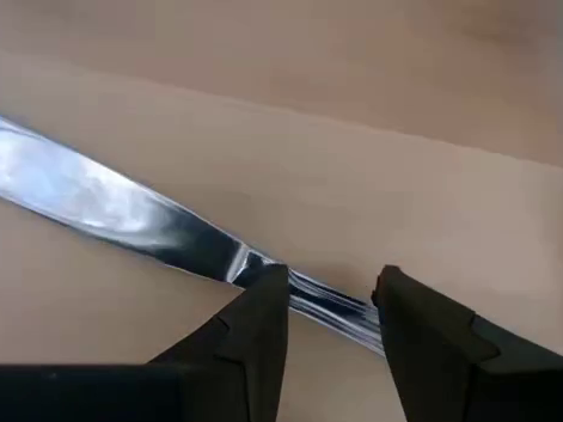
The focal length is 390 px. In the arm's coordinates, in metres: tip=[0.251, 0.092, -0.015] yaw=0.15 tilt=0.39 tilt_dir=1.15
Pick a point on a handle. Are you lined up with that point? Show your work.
Handle: pixel (319, 303)
Where the gripper would land: (328, 286)
Gap right in the picture ≈ -0.003 m
Gap up in the picture ≈ -0.004 m
Picture right, in the arm's axes = (cos(yaw), sin(yaw)) = (cos(0.15), sin(0.15)) = (0.989, 0.149)
Picture up, in the arm's axes = (-sin(yaw), cos(yaw)) = (-0.149, 0.989)
Move = gap right × picture right + gap up × picture up = -0.003 × (0.989, 0.149) + (-0.004) × (-0.149, 0.989) = (-0.002, -0.004) m
New position = tip + move = (0.251, 0.092) + (-0.002, -0.004) = (0.249, 0.088) m
Distance to move = √((-0.002)² + (-0.004)²) = 0.004 m
Lined up (within 0.02 m)? 0.004 < 0.02, so yes
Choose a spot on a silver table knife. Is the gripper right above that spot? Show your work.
Silver table knife: pixel (87, 197)
Where the gripper would land: (328, 286)
Gap right in the picture ≈ -0.063 m
Gap up in the picture ≈ 0.026 m
Picture right, in the arm's axes = (cos(yaw), sin(yaw)) = (cos(0.15), sin(0.15)) = (0.989, 0.149)
Picture up, in the arm's axes = (-sin(yaw), cos(yaw)) = (-0.149, 0.989)
Move = gap right × picture right + gap up × picture up = -0.063 × (0.989, 0.149) + 0.026 × (-0.149, 0.989) = (-0.066, 0.016) m
New position = tip + move = (0.251, 0.092) + (-0.066, 0.016) = (0.185, 0.108) m
Distance to move = √((-0.066)² + 0.016²) = 0.068 m
Lined up (within 0.02 m)? 0.068 ≥ 0.02, so no
